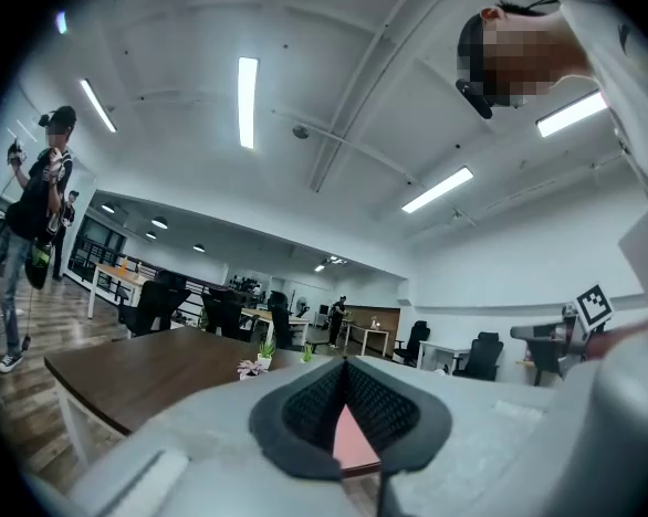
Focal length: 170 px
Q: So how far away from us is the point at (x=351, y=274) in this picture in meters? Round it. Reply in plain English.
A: The point at (x=351, y=274) lies at roughly 5.3 m from the camera.
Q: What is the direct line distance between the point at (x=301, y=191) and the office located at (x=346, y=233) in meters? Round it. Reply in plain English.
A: The Euclidean distance from the point at (x=301, y=191) to the office located at (x=346, y=233) measures 1.2 m.
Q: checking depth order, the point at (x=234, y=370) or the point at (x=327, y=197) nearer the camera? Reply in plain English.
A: Of the two, the point at (x=234, y=370) and the point at (x=327, y=197), the one nearest the camera is the point at (x=234, y=370).
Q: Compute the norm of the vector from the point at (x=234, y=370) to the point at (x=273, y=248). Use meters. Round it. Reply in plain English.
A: The point at (x=234, y=370) and the point at (x=273, y=248) sit about 4.4 m from each other.
